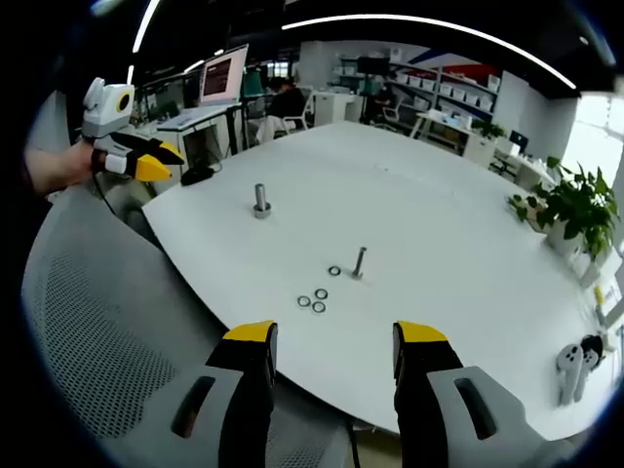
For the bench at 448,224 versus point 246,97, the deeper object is point 246,97.
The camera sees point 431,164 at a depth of 0.720 meters.
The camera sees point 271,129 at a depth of 2.026 meters.
